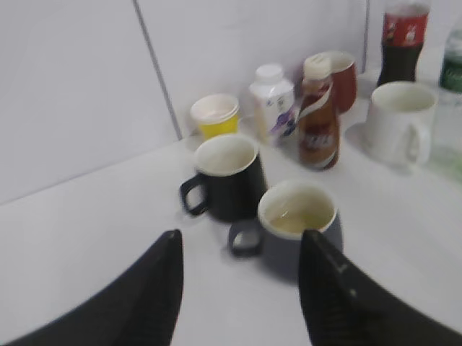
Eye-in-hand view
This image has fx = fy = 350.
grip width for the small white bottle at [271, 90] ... 2in
